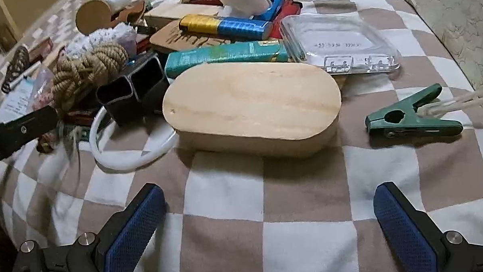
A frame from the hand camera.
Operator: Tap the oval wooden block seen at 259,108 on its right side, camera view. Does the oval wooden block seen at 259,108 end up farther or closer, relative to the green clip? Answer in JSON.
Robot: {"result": "farther"}
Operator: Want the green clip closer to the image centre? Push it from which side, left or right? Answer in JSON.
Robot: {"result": "right"}
